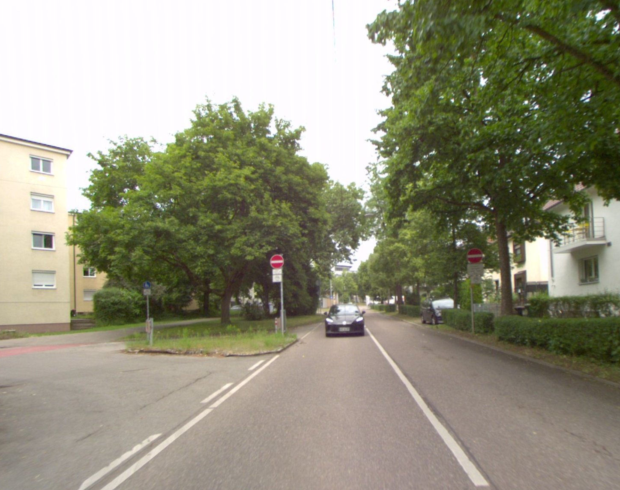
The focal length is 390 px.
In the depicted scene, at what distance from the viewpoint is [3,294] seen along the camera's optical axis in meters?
29.6

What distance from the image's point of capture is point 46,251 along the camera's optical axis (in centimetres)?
3167

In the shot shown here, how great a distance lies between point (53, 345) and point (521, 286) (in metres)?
28.3

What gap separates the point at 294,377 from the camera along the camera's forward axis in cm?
869

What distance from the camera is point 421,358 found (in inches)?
404

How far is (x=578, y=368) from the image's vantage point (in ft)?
23.8

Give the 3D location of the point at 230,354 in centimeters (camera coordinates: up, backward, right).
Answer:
(-345, -1218, -243)

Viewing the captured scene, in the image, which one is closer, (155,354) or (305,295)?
(155,354)

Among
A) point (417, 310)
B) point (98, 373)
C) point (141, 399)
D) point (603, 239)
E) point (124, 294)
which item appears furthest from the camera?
point (124, 294)

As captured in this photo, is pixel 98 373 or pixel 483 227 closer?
pixel 98 373

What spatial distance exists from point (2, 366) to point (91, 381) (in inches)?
202

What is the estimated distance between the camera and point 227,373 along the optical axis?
967 centimetres

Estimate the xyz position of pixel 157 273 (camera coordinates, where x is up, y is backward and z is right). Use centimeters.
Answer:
(-230, -2995, -1098)

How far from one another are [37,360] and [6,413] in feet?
25.5

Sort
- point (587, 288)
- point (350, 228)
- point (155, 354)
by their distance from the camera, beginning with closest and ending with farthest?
point (155, 354) < point (587, 288) < point (350, 228)

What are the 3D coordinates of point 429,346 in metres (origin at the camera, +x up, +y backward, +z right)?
(-3.50, -12.79, 4.22)

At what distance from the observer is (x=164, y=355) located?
13.2 m

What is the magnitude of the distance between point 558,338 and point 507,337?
9.01 feet

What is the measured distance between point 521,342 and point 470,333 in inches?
199

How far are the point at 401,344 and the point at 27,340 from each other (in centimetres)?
1908

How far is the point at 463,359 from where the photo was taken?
984 cm

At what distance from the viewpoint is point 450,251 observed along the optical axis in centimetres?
1973
